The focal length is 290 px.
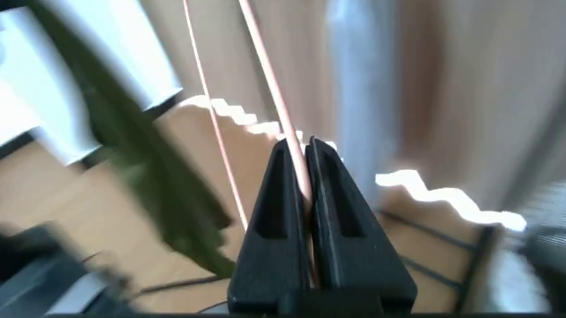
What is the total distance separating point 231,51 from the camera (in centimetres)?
129.7

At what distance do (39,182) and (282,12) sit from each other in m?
1.89

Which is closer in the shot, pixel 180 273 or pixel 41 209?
pixel 180 273

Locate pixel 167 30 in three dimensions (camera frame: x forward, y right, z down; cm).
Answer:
(140.9, -56.5, -62.9)

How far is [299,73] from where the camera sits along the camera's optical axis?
117.1 centimetres

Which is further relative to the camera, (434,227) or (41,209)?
(41,209)

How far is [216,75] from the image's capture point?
1.51 m

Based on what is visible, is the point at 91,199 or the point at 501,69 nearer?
the point at 501,69

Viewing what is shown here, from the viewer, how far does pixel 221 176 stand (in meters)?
1.51

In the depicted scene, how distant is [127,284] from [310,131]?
106.1cm

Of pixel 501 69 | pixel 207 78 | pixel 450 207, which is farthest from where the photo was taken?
pixel 207 78

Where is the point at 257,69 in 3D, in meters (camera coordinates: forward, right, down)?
(1.304, -0.115, -0.402)

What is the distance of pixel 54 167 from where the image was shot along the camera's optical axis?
1919 mm

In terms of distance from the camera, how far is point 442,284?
948mm

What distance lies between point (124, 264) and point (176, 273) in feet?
0.93

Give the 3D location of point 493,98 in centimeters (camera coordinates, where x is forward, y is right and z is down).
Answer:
(86.2, 62.3, -18.1)

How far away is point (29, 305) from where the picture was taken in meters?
0.45

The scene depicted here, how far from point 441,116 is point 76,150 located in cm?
206.2

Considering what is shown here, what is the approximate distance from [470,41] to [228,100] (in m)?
1.18

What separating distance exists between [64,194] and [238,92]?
48.36 inches

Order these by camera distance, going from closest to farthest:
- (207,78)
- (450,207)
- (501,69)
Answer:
(501,69) < (450,207) < (207,78)

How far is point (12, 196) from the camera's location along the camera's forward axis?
1808 mm

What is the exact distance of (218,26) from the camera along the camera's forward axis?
3.984 feet
